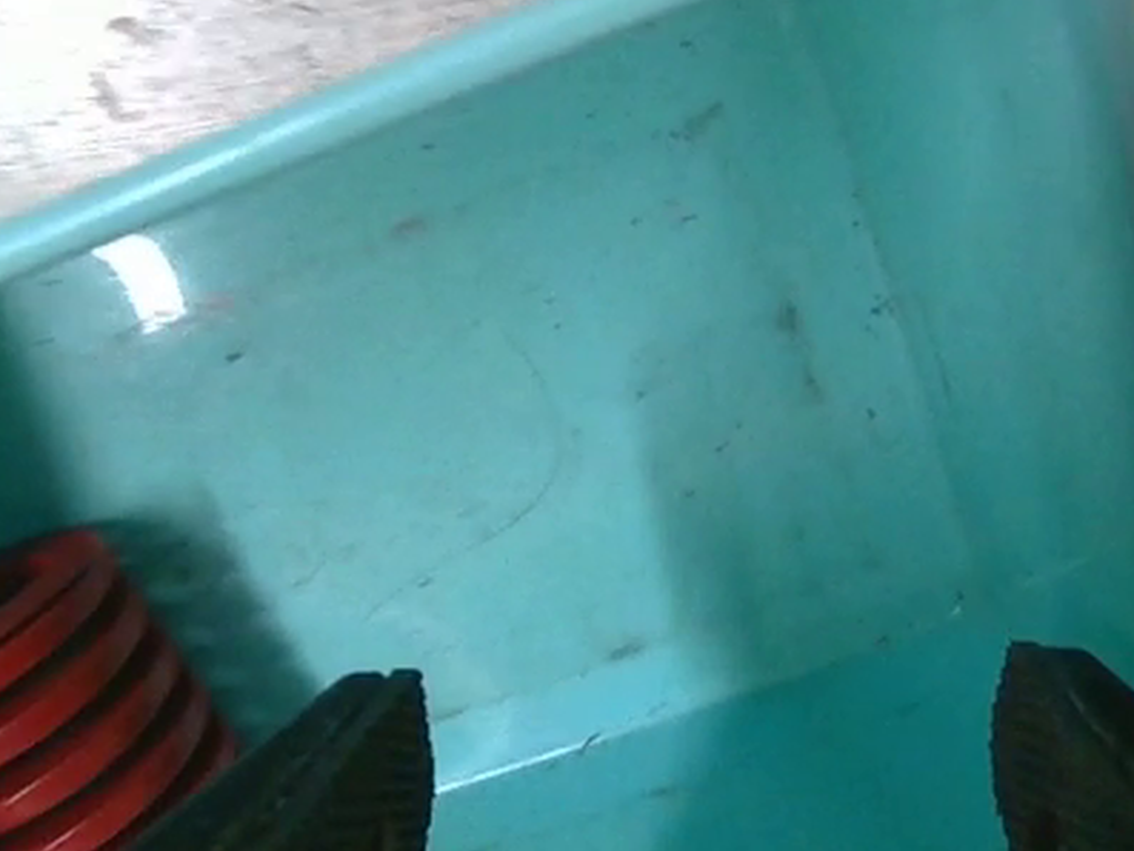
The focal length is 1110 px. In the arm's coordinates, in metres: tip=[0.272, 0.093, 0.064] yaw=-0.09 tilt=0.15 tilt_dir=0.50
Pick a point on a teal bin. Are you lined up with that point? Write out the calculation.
Teal bin: pixel (686, 358)
Spot straight below the gripper: (646, 440)
Offset right in the image ≈ 0.006 m
Offset up in the image ≈ 0.012 m
Image right, in the arm's axes = (cos(yaw), sin(yaw)) = (cos(-0.09), sin(-0.09)) = (0.996, -0.090)
Image up, in the arm's axes = (-sin(yaw), cos(yaw)) = (0.090, 0.996)
Move = offset right · image right + offset up · image up = 0.006 · (0.996, -0.090) + 0.012 · (0.090, 0.996) = (0.007, 0.011) m
Goal = tip + move = (0.272, 0.093) + (0.007, 0.011) = (0.279, 0.104) m
Distance to move = √(0.007² + 0.011²) = 0.013 m
Lined up (within 0.02 m)? 0.013 < 0.02, so yes
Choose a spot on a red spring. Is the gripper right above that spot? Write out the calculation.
Red spring: pixel (41, 706)
Spot straight below the gripper: (646, 440)
Offset right in the image ≈ -0.074 m
Offset up in the image ≈ -0.023 m
Image right, in the arm's axes = (cos(yaw), sin(yaw)) = (cos(-0.09), sin(-0.09)) = (0.996, -0.090)
Image up, in the arm's axes = (-sin(yaw), cos(yaw)) = (0.090, 0.996)
Move = offset right · image right + offset up · image up = -0.074 · (0.996, -0.090) + (-0.023) · (0.090, 0.996) = (-0.076, -0.016) m
Goal = tip + move = (0.272, 0.093) + (-0.076, -0.016) = (0.196, 0.077) m
Distance to move = √((-0.076)² + (-0.016)²) = 0.078 m
Lined up (within 0.02 m)? 0.078 ≥ 0.02, so no
